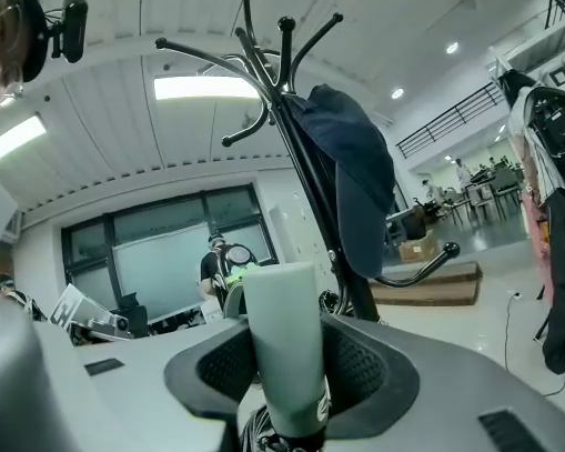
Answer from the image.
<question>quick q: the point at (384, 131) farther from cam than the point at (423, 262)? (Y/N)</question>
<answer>Y.</answer>
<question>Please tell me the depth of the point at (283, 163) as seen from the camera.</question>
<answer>3.24 metres.</answer>
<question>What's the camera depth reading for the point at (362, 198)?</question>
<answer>0.15 metres.</answer>
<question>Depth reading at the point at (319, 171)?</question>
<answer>0.20 metres.</answer>
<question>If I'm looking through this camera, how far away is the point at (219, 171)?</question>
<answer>2.63 metres.</answer>
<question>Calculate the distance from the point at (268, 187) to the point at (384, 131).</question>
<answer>6.38 metres.</answer>
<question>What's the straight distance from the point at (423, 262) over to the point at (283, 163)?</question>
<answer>3.01 metres.</answer>
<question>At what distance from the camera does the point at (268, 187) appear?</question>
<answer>3.00 metres.</answer>
